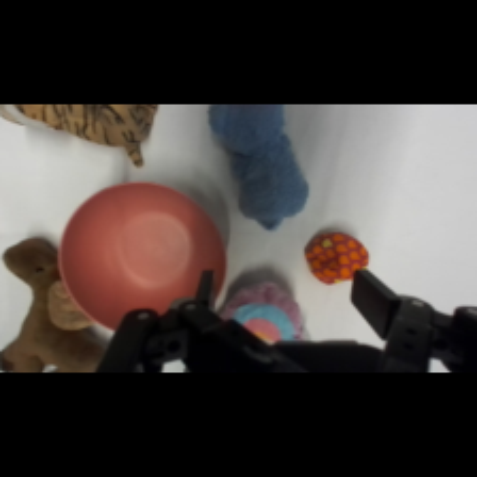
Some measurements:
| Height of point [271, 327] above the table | 7cm |
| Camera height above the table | 33cm |
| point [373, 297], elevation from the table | 21cm |
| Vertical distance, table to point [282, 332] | 7cm |
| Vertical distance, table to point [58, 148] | 0cm |
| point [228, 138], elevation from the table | 6cm |
